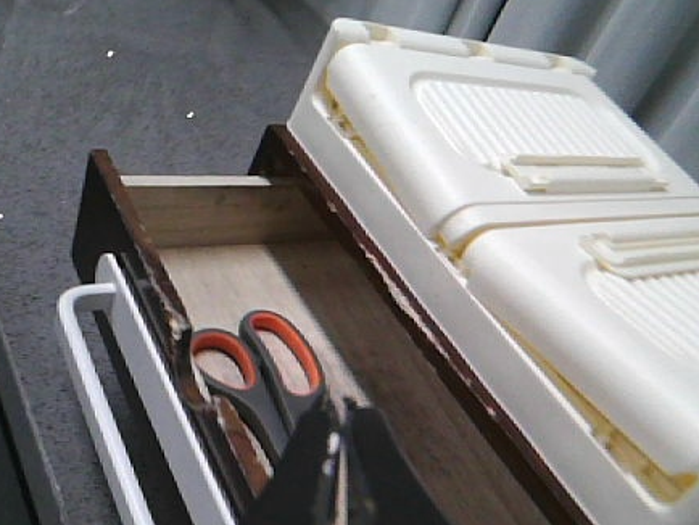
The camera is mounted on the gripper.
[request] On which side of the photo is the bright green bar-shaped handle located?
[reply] The handle is white, on the left.
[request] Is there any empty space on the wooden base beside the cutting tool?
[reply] Yes, part of the wooden base is bare.
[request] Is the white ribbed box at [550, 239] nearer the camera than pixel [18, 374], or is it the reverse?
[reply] white ribbed box at [550, 239]
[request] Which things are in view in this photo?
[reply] The photo shows a pair of scissors, an open drawer with a handle, a ribbed plastic object with two panels, a dark gripper and a grey surface.
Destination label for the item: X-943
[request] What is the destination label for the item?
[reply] X-943
